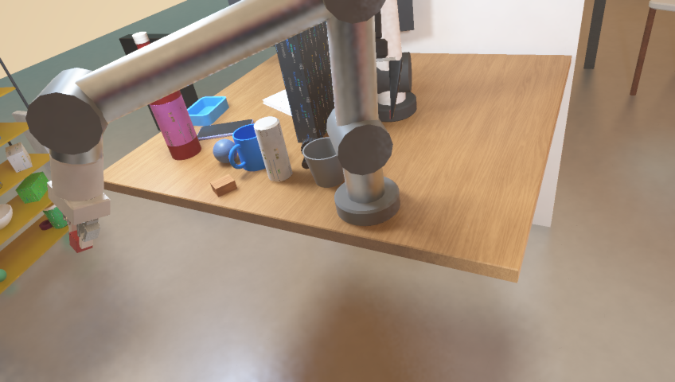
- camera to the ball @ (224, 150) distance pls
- 104.2 centimetres.
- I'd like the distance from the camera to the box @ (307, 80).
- 100.6 centimetres.
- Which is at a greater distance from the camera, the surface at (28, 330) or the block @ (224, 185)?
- The surface at (28, 330).
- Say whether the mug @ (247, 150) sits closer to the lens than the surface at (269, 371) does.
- Yes.
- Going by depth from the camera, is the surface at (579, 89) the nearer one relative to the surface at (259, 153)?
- No.
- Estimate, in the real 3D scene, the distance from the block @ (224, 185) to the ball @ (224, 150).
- 11.7 centimetres.
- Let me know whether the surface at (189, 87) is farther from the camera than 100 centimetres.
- Yes.
